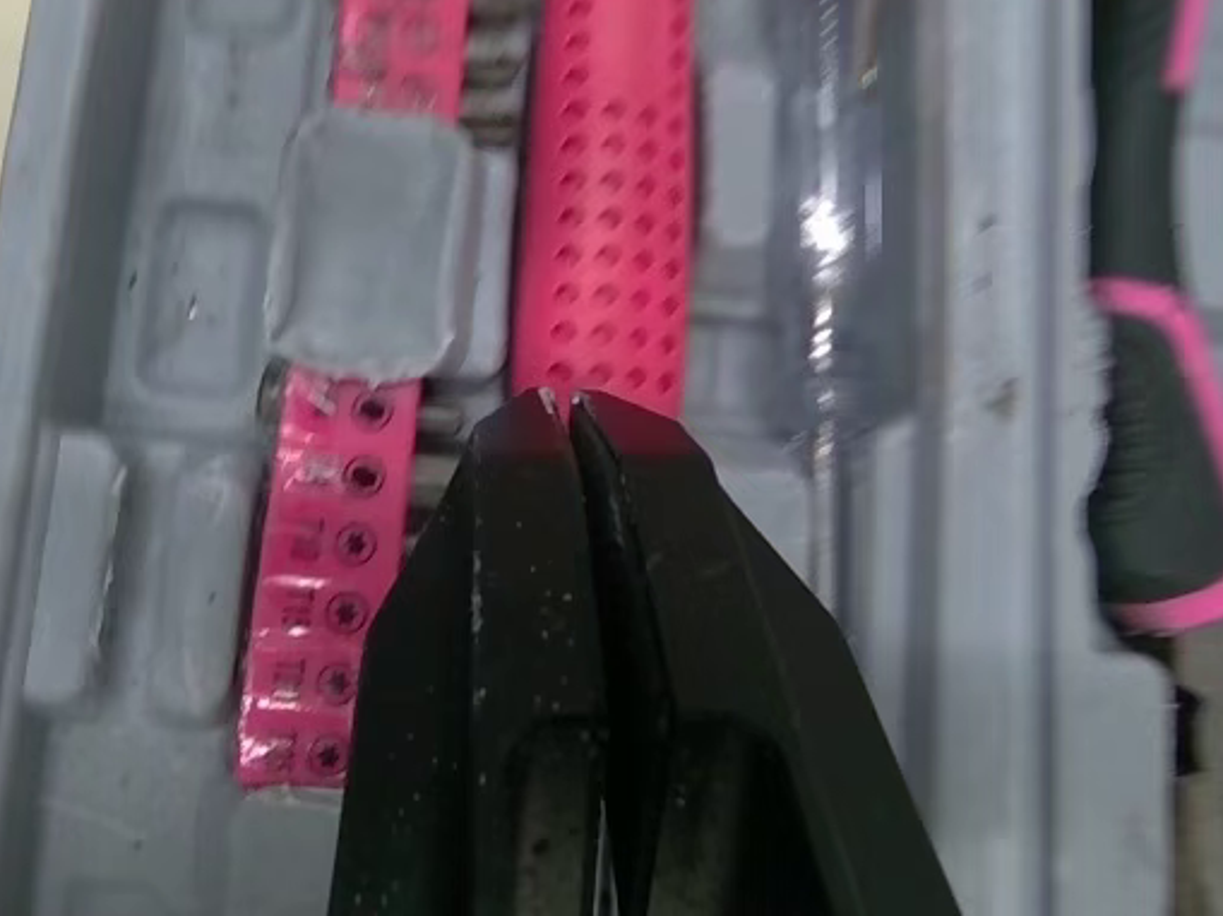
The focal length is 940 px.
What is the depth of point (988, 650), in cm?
11.0
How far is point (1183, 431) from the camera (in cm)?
11.6
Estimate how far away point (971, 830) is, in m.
0.106
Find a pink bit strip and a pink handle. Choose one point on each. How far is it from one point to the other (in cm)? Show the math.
Pink bit strip: at (354, 462), depth ≈ 10.8 cm
Pink handle: at (611, 75), depth ≈ 11.6 cm
Difference in the image plane ≈ 5.6 cm
Depth difference = 11.6 − 10.8 = 0.8 cm
Distance = √(difference in the image plane² + depth difference²) = √(5.6² + 0.8²) = 5.7 cm
